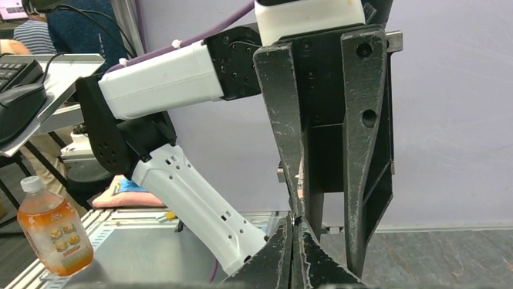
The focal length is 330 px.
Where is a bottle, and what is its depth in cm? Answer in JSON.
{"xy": [47, 214], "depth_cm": 59.1}
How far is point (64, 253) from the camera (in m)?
0.626
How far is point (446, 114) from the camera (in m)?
0.647
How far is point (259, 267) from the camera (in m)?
0.089
